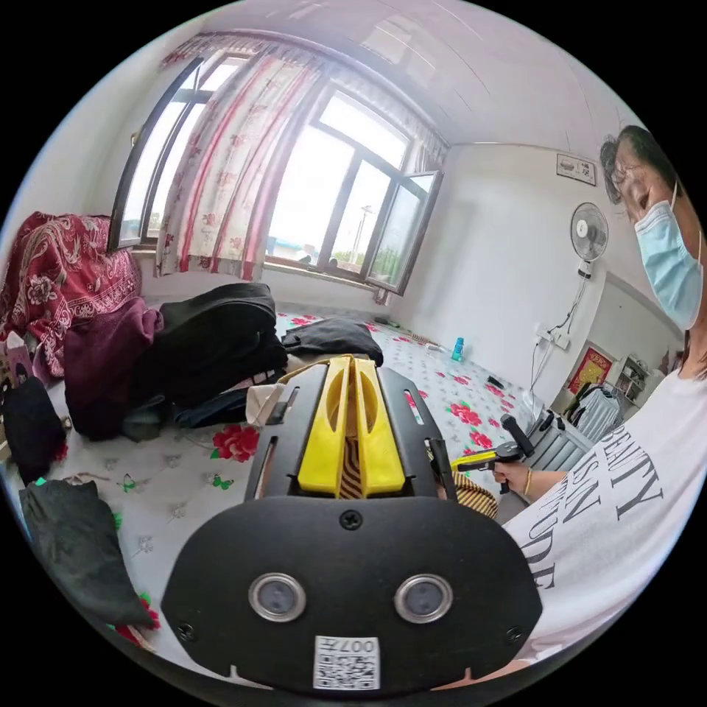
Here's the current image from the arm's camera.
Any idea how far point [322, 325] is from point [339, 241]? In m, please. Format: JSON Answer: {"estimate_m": 1.56}
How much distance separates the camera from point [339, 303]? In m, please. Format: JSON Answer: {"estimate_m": 1.94}
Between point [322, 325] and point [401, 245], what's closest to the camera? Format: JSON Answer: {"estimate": "point [322, 325]"}
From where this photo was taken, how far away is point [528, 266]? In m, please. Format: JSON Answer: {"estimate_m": 1.24}
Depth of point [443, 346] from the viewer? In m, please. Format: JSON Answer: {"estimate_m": 1.95}
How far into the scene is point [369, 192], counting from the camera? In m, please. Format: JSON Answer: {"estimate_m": 1.68}
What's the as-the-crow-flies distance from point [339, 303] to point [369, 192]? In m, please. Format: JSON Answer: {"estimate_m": 1.20}
